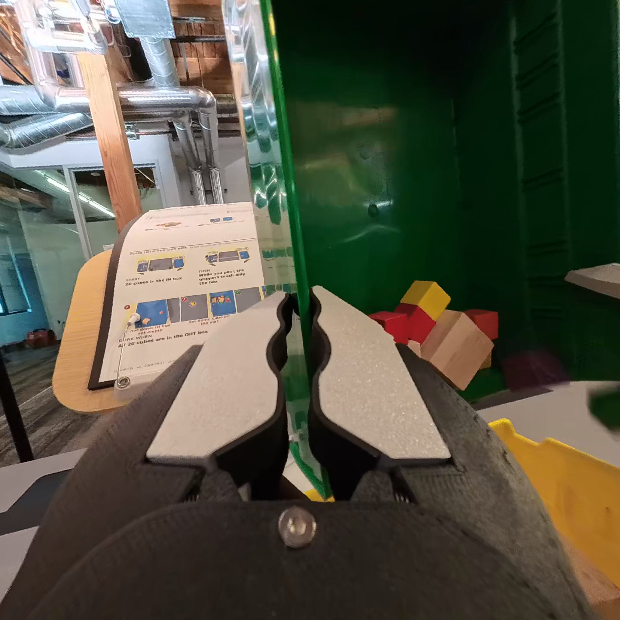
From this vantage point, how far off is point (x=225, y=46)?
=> ~3.396 m.
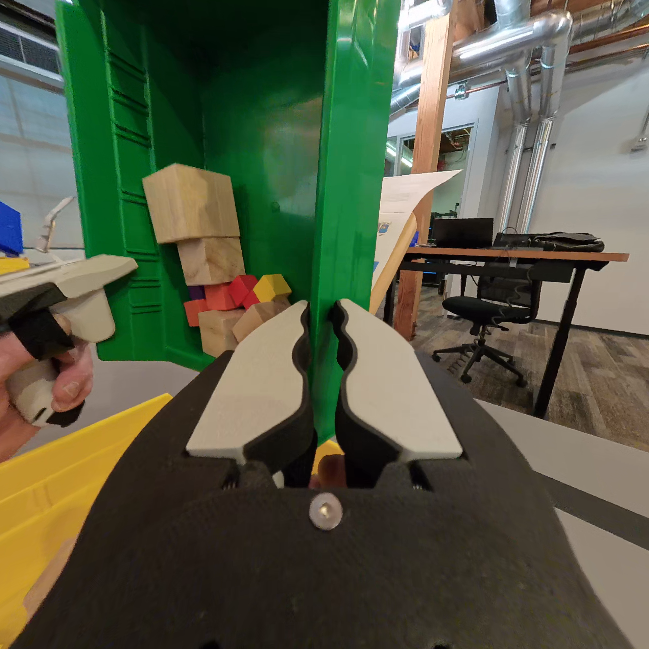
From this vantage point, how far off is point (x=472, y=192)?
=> ~3.334 m.
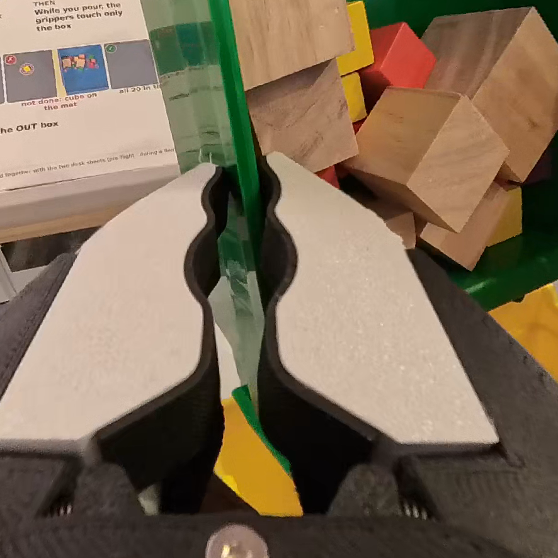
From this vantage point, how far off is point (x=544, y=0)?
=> ~0.227 m.
